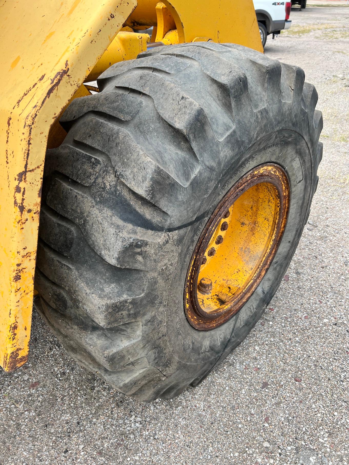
The yellow wheel rim at (237, 246) is how far from the camera, in m?

That's 2.43 meters.

For this image, determine the depth of pixel (342, 229). [m]

Roughly 3.27 meters from the viewpoint.

What is the distance between the camera and pixel (130, 84), in m?

Around 1.77 meters.

Find the distance between pixel (62, 78) and the camera. [m]

I'd estimate 1.52 meters.

Compute the depth of pixel (163, 143) in camera coordinates. [m]

About 1.70 meters from the camera.

Estimate the distance that separates the yellow wheel rim at (237, 246) and pixel (62, 78). [m]

I get 1.16 meters.

